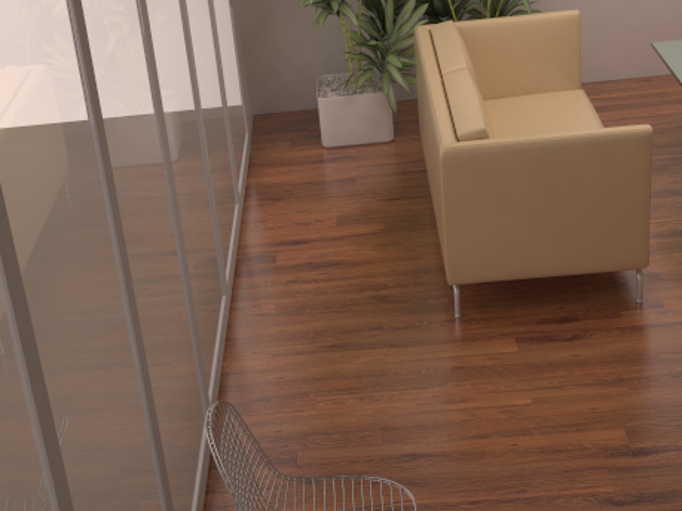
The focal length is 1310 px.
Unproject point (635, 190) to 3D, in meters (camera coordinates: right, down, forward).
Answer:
(1.21, -0.27, 5.54)

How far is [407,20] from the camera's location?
7.39 m

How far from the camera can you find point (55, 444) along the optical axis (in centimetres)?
269

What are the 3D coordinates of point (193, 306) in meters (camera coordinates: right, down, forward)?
(-0.55, 0.19, 4.87)

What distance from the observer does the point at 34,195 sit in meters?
2.73

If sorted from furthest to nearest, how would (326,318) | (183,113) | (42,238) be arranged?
(326,318) > (183,113) > (42,238)

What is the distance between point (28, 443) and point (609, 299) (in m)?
3.77

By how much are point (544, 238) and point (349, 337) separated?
3.05ft

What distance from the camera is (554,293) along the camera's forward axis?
5918 millimetres

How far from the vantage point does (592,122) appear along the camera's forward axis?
259 inches

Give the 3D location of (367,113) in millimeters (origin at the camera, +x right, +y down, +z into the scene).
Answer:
(151, -821, 7650)

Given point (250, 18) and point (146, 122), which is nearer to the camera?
point (146, 122)

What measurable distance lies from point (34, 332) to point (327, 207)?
441 cm

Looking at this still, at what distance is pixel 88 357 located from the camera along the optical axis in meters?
3.09

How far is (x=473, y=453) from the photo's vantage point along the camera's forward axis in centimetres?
487

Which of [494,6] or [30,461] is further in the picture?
[494,6]

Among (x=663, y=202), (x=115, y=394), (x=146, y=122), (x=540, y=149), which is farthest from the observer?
(x=663, y=202)

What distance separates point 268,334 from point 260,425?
721mm

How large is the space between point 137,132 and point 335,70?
4.35m

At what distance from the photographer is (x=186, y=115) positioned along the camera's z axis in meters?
5.17

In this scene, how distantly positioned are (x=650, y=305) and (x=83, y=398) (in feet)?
11.0

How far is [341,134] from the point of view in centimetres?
770

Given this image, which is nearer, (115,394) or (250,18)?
(115,394)
